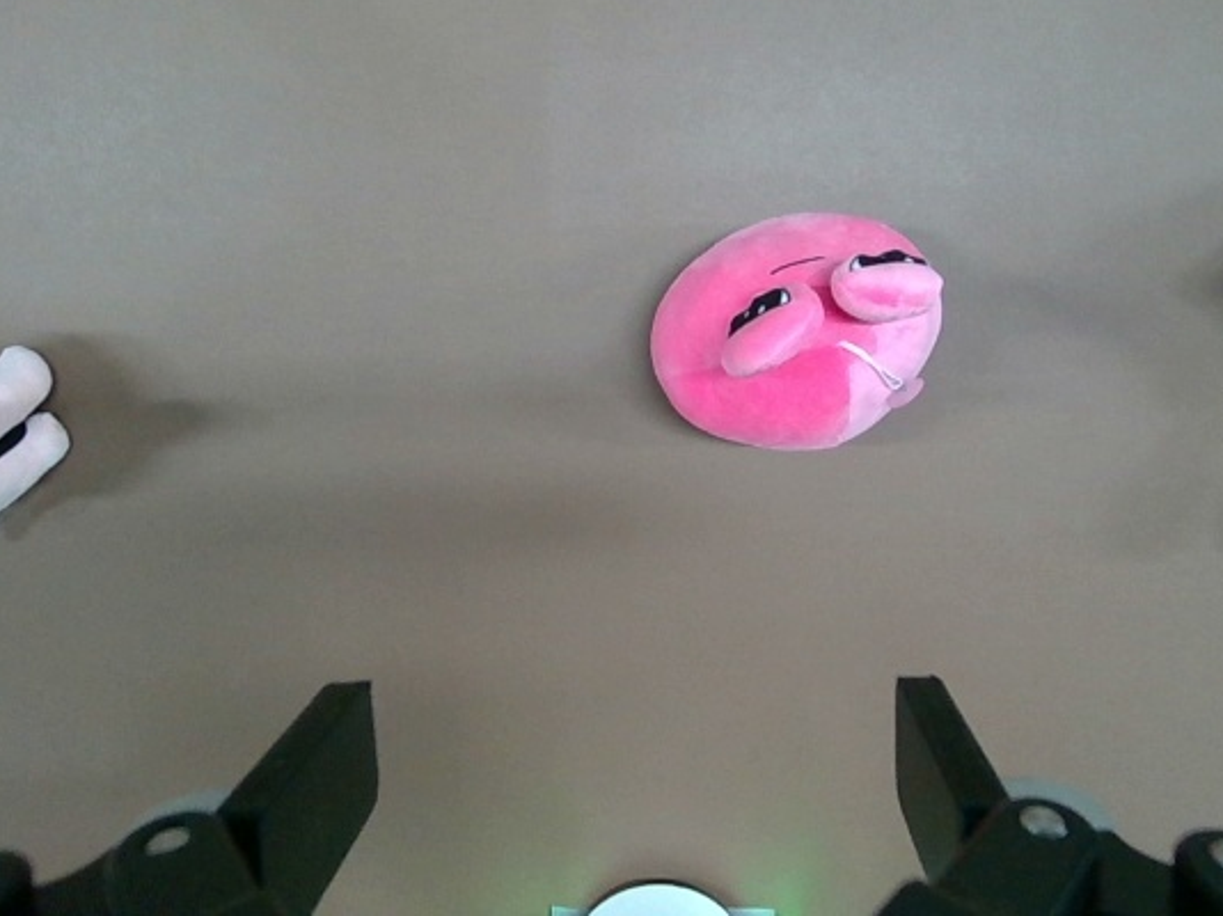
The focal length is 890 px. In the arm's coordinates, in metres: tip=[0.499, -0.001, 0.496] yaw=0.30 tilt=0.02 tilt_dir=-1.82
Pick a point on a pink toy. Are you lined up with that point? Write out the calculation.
Pink toy: at (800, 335)
Where the gripper would land: (679, 375)
Error right in the picture ≈ 0.068 m
Error up in the picture ≈ 0.033 m
Picture right, in the arm's axes = (cos(yaw), sin(yaw)) = (cos(0.30), sin(0.30)) = (0.955, 0.296)
Picture up, in the arm's axes = (-sin(yaw), cos(yaw)) = (-0.296, 0.955)
Move = error right × picture right + error up × picture up = 0.068 × (0.955, 0.296) + 0.033 × (-0.296, 0.955) = (0.055, 0.052) m
New position = tip + move = (0.499, -0.001) + (0.055, 0.052) = (0.554, 0.051) m
Length of the move = √(0.055² + 0.052²) = 0.076 m
Lined up (within 0.02 m)? 0.076 ≥ 0.02, so no
